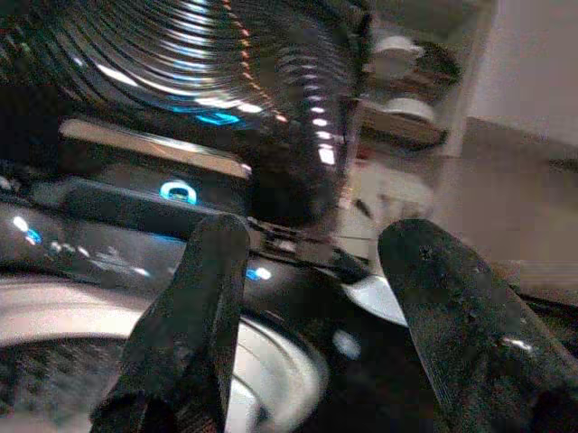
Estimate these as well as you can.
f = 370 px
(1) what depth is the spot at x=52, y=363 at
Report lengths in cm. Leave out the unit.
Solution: 46.4
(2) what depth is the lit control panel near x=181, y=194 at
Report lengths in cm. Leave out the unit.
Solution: 44.8
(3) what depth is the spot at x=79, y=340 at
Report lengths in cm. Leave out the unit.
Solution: 46.1
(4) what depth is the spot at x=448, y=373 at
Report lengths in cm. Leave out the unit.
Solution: 6.9
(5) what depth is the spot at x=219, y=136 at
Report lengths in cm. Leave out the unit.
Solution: 45.1
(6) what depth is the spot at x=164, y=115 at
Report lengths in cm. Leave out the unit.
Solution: 43.9
